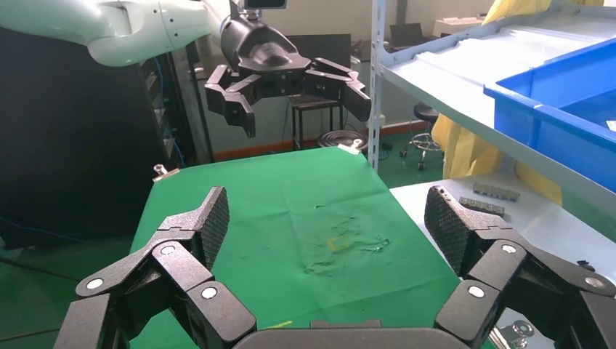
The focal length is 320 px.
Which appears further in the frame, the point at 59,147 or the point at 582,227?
the point at 59,147

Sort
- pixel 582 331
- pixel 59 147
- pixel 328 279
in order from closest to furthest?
pixel 582 331
pixel 328 279
pixel 59 147

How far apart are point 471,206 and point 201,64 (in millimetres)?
1921

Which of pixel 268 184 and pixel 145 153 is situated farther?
pixel 145 153

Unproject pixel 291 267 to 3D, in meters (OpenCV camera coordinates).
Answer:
(-0.034, 0.165, 0.587)

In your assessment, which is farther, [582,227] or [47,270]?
[47,270]

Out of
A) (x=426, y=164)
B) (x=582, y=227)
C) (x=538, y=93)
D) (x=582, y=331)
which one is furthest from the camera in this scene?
(x=426, y=164)

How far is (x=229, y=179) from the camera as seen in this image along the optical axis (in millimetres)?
852

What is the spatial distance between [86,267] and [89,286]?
6.940 ft

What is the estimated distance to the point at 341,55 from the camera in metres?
2.336

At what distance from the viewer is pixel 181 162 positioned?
2.333 m

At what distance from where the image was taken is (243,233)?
2.198ft

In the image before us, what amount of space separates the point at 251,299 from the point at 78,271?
1724mm

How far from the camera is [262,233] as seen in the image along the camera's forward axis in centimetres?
66.7

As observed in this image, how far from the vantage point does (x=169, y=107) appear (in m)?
2.166

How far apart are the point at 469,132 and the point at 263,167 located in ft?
2.014

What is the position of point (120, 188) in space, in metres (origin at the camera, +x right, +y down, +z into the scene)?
(-1.068, 0.061, 1.778)

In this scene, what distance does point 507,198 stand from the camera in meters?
0.878

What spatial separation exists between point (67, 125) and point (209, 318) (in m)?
1.908

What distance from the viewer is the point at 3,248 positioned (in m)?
1.797

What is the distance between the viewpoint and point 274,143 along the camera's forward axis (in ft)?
8.674

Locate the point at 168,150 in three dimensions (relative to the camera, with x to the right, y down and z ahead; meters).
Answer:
(-0.879, -0.168, 1.968)

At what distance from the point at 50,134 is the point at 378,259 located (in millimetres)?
1745
